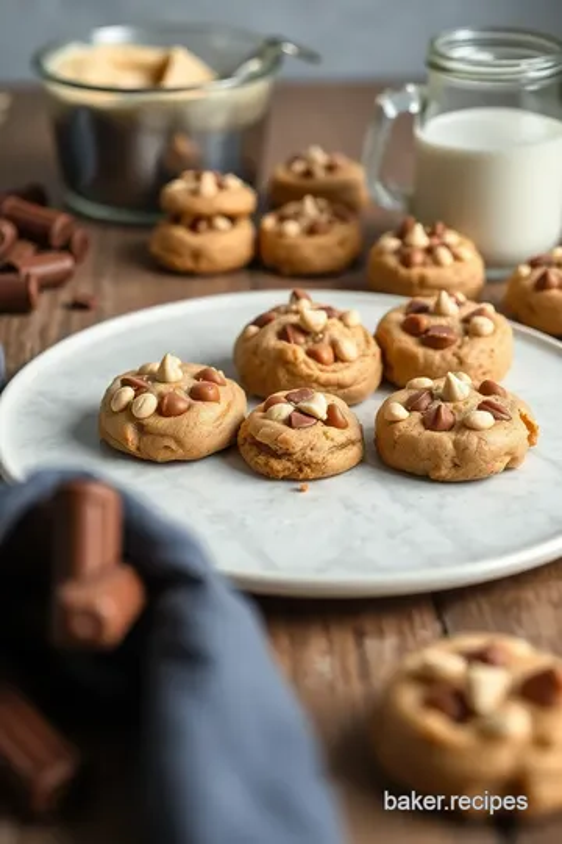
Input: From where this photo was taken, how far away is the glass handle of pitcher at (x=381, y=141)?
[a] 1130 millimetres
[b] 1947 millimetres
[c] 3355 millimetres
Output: [a] 1130 millimetres
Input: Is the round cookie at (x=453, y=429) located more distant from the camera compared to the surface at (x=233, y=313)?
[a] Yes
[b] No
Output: [b] No
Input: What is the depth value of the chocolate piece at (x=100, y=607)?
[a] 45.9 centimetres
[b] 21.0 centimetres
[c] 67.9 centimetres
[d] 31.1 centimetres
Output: [c] 67.9 centimetres
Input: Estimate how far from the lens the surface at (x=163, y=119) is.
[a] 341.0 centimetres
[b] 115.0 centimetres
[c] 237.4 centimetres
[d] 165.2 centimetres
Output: [b] 115.0 centimetres
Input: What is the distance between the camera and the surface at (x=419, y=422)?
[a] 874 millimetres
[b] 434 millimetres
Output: [a] 874 millimetres
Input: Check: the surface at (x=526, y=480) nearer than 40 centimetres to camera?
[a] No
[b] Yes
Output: [a] No
